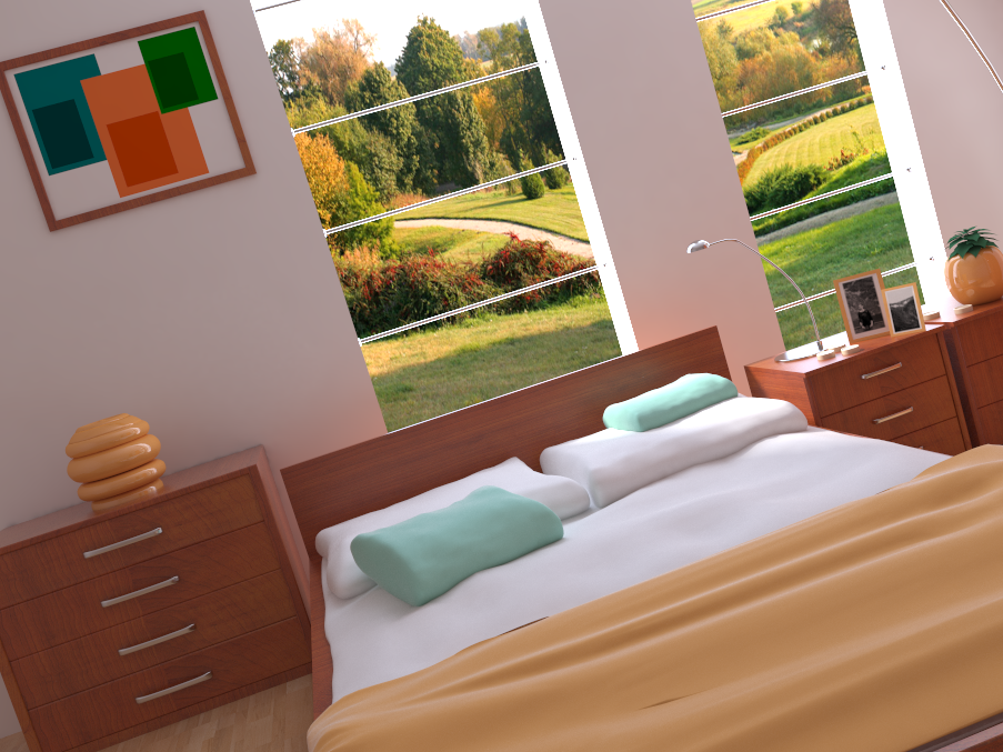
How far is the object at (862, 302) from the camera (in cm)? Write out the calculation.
Opposite edges: (858, 273), (874, 337)
Physical size ≈ 19.1 cm
Size in the image = √((874 - 858)² + (337 - 273)²) = 66 px
Focal length ≈ 990 px
Depth = focal length × physical size / size in the image = 990 × 19.1 / 66 = 286.5 cm
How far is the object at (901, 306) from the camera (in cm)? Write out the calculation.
Opposite edges: (899, 285), (909, 333)
Physical size ≈ 13.8 cm
Size in the image = √((909 - 899)² + (333 - 285)²) = 49 px
Depth = focal length × physical size / size in the image = 990 × 13.8 / 49 = 278.8 cm
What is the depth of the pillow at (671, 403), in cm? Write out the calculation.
Opposite edges: (606, 427), (728, 379)
Physical size ≈ 38.1 cm
Size in the image = √((728 - 606)² + (427 - 379)²) = 131 px
Depth = focal length × physical size / size in the image = 990 × 38.1 / 131 = 287.9 cm
